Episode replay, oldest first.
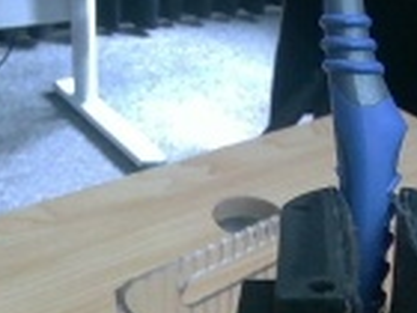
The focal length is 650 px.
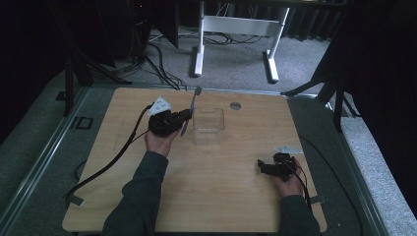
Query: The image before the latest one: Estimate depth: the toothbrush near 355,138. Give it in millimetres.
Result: ~98 mm
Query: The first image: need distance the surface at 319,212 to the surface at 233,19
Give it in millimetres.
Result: ~2677 mm
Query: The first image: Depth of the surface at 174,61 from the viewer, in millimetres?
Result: ~2277 mm
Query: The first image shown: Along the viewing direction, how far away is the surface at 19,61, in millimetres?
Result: ~2158 mm
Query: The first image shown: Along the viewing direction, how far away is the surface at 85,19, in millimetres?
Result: ~1722 mm
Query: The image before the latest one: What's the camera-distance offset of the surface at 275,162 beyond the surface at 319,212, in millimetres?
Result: ~419 mm
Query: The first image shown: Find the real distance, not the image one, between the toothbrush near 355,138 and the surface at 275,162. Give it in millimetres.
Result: ~419 mm
